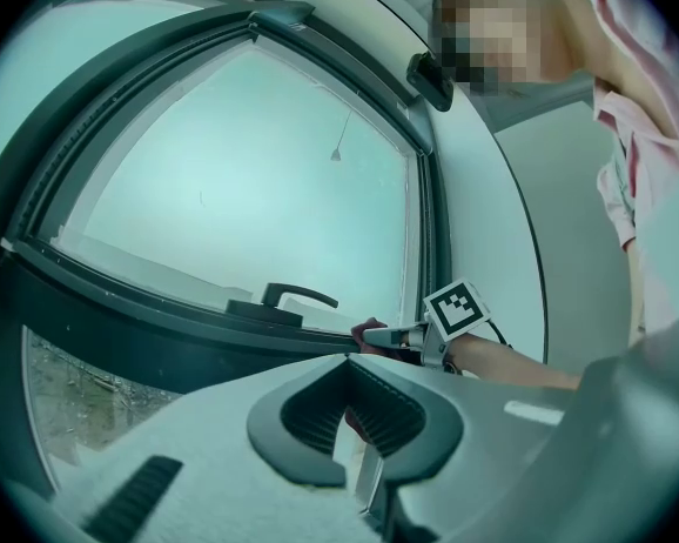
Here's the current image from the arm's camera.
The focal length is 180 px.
Identify the one closer to the camera: the surface at <307, 239> or the surface at <481, 312>.
the surface at <481, 312>
What distance separates the surface at <392, 134> from the camera? Report lengths in centimeters.
58.1cm
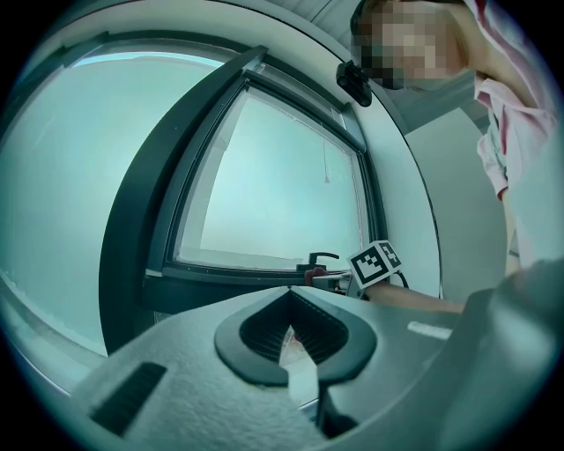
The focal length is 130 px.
Identify the one closer to the camera: the surface at <220, 114> or the surface at <322, 244>.
the surface at <220, 114>
What distance separates the surface at <250, 182> from the camera? Report lengths in centimeters.
40.8cm
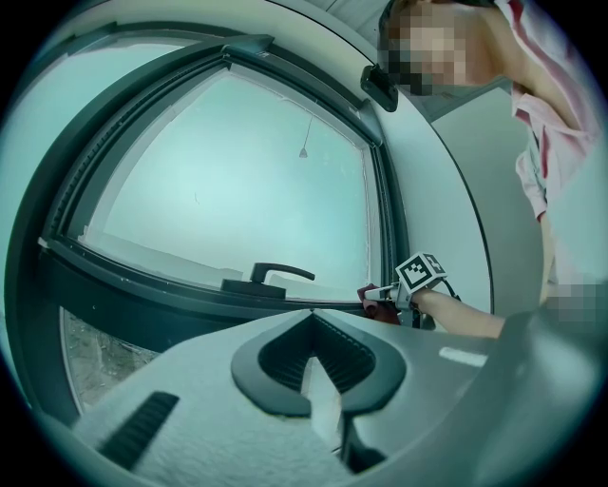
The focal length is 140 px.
Identify the one closer to the camera: the surface at <365, 197> or the surface at <401, 243>.
the surface at <401, 243>
What distance separates the surface at <317, 143> from the camera? Report lengths in centimeters.
48.8cm
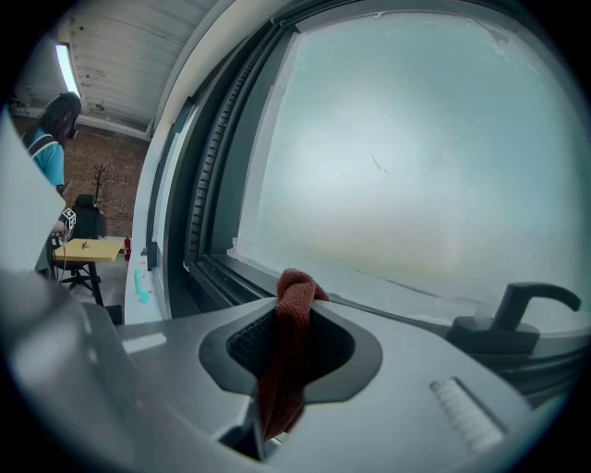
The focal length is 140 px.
Identify the one closer to the camera: the surface at <226, 305> or the surface at <188, 303>.
the surface at <226, 305>
What distance separates the surface at <331, 333> from the camera? Report lengths in centimeters.
6.9cm
